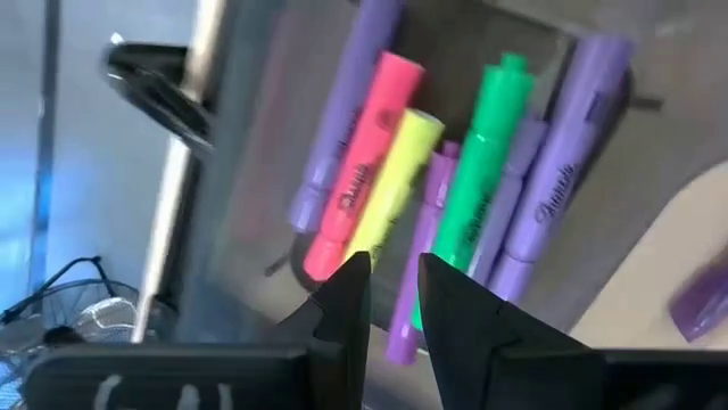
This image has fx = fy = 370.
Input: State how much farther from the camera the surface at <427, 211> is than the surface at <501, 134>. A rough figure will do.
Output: 0.02 m.
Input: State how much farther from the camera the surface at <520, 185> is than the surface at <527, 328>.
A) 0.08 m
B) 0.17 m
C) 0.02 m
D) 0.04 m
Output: A
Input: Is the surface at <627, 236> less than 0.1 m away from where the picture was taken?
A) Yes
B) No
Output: B
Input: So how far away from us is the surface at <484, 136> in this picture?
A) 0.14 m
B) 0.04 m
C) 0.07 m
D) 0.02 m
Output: A
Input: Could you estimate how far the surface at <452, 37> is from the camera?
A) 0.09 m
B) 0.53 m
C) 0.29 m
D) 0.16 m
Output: D
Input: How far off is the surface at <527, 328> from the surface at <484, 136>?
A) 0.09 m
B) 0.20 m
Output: A
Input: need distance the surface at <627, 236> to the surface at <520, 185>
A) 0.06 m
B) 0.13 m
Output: A
